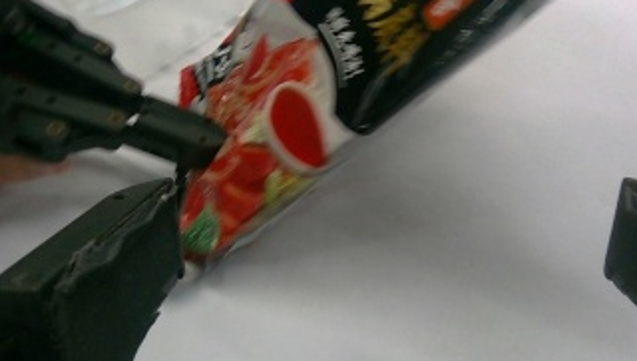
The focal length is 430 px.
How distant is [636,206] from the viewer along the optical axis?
0.246 ft

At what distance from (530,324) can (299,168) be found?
10.7cm

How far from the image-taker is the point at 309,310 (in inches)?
7.00

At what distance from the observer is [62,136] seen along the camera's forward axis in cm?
17.5

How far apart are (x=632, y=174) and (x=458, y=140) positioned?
8.6cm

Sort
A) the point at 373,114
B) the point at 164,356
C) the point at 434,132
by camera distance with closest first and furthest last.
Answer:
1. the point at 373,114
2. the point at 164,356
3. the point at 434,132

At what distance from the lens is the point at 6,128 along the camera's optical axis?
0.560 ft

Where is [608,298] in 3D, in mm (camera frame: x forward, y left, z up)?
(165, -116, -47)

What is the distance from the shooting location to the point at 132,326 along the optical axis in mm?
74

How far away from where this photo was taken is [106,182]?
237 millimetres

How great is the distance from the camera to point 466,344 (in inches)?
6.33

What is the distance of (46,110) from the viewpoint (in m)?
0.176

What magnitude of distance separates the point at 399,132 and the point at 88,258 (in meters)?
0.194

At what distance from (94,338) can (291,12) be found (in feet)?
0.498

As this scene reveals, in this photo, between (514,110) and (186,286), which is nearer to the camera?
(186,286)

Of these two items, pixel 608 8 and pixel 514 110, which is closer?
pixel 514 110

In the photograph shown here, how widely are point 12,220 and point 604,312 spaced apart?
0.272m

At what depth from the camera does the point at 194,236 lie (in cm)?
18.2

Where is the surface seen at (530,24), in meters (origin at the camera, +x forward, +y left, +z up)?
(0.299, -0.154, 0.113)

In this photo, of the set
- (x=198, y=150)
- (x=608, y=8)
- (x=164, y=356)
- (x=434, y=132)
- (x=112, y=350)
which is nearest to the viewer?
(x=112, y=350)

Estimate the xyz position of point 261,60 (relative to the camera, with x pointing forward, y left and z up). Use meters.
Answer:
(0.199, 0.025, 0.055)

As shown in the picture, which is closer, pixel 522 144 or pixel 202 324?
pixel 202 324

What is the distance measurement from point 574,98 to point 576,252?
110 millimetres
